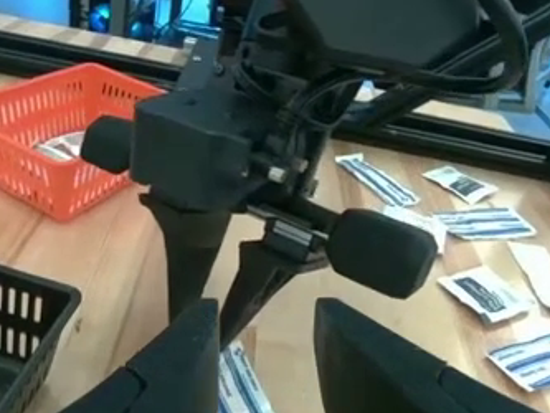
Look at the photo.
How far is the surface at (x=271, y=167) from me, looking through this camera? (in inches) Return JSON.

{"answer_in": 8.7}

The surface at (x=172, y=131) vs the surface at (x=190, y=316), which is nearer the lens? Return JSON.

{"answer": "surface at (x=190, y=316)"}

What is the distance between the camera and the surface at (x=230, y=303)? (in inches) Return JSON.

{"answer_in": 10.5}

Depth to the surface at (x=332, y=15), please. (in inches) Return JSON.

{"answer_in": 6.9}

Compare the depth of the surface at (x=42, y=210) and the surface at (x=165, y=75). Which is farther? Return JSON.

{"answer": "surface at (x=165, y=75)"}

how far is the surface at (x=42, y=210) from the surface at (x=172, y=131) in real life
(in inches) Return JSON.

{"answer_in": 8.9}

